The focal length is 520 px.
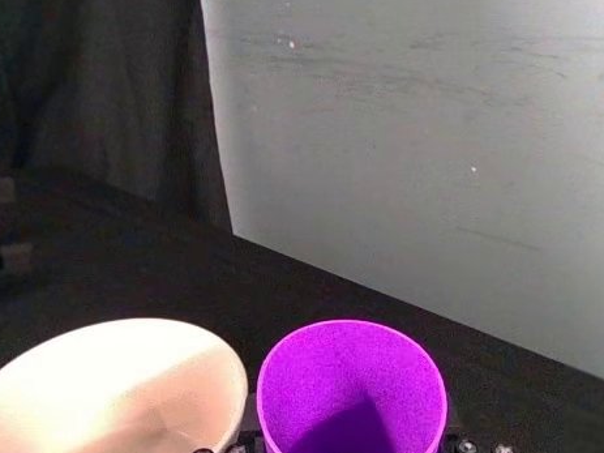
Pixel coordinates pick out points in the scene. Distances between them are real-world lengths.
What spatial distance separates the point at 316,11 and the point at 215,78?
0.261 metres

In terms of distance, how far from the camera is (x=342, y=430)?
17.3 centimetres

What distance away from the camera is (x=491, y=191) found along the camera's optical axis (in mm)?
693

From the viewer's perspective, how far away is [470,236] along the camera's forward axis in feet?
2.407

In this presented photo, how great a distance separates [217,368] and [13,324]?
0.850 ft

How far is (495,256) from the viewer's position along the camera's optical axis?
0.719m

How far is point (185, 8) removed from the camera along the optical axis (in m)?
0.816

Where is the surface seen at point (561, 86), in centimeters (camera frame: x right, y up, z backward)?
(30.8, 16.6, -59.8)

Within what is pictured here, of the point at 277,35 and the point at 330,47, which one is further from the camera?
the point at 277,35

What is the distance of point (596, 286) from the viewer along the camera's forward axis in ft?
2.117

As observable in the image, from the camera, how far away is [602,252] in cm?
62.8

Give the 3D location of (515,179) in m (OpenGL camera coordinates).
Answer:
(0.280, 0.062, -0.666)

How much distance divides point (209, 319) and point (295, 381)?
11.89 inches

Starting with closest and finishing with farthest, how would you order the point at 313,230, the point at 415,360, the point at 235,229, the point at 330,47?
the point at 415,360 < the point at 330,47 < the point at 313,230 < the point at 235,229

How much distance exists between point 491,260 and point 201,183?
0.494 metres

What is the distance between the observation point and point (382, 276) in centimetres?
85.9

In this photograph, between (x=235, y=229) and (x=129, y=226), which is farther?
(x=235, y=229)
